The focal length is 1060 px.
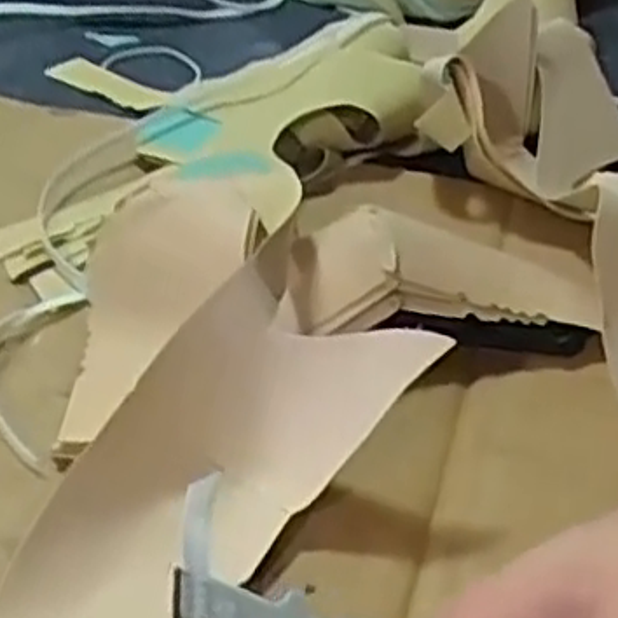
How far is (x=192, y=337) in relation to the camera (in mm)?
338

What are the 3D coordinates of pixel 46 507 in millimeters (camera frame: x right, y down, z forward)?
(-79, 60, 329)

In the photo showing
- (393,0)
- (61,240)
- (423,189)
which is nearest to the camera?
(61,240)

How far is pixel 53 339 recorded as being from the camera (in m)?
0.389

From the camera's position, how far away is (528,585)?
0.190 meters

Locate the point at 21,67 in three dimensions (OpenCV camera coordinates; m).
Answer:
(-0.143, -0.121, 0.546)

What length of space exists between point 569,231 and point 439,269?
0.295 ft

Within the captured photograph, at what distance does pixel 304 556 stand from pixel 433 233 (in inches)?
5.40

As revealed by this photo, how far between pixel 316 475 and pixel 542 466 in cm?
7.7

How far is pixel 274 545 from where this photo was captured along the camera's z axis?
0.319 m

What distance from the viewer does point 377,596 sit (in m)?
0.314

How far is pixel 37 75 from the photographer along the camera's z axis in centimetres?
54.4

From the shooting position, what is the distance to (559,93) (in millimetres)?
482

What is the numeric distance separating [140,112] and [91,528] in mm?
255

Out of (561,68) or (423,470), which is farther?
(561,68)

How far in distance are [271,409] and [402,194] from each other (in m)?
0.170

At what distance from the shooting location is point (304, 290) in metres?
0.372

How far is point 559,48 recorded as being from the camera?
1.628 feet

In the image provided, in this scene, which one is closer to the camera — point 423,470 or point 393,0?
point 423,470

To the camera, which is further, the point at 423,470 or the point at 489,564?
the point at 423,470

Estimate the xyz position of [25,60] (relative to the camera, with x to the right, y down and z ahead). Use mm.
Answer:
(-142, -126, 551)

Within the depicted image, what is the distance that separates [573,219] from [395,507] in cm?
16.4

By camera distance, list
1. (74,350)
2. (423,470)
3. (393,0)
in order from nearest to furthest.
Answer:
(423,470) < (74,350) < (393,0)
